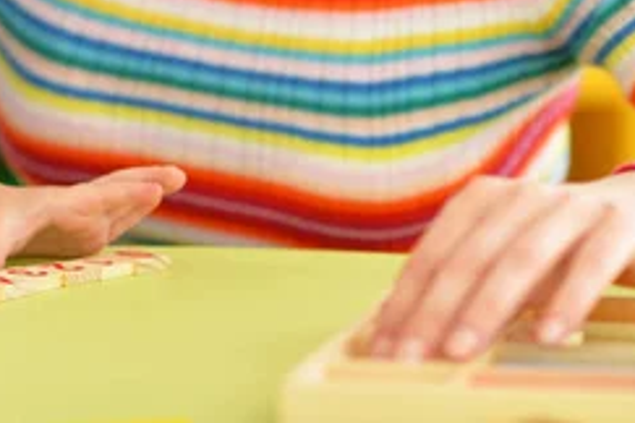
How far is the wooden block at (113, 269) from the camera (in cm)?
146.1
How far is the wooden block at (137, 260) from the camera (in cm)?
148.0
